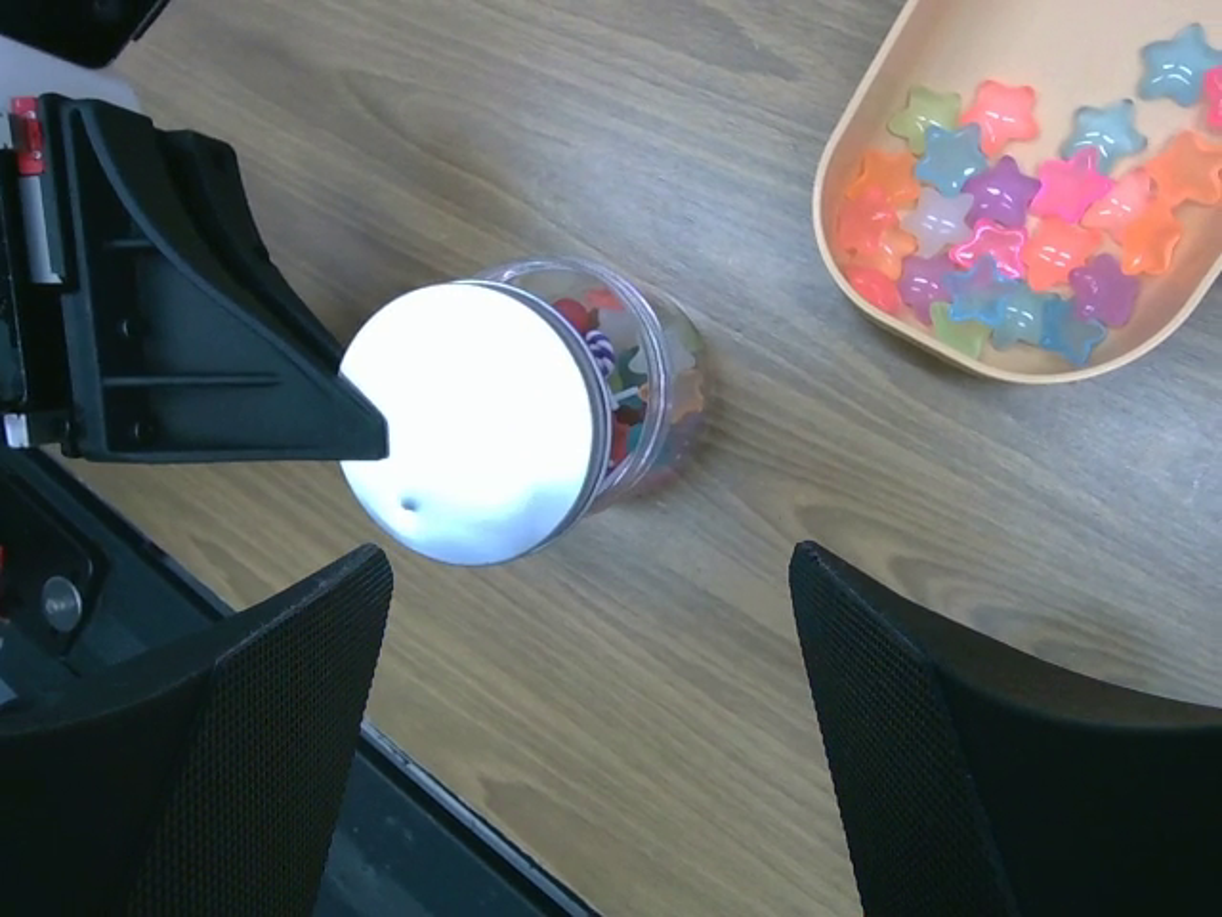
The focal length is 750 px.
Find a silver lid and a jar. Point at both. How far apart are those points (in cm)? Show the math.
Silver lid: at (485, 386), depth ≈ 20.6 cm
Jar: at (537, 386), depth ≈ 20.0 cm
Gap in the image plane ≈ 1.5 cm
Depth gap = 20.6 - 20.0 = 0.6 cm
Total distance = √(gap in the image plane² + depth gap²) = √(1.5² + 0.6²) = 1.6 cm
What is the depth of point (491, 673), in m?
0.314
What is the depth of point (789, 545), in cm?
26.6
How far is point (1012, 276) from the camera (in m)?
0.225
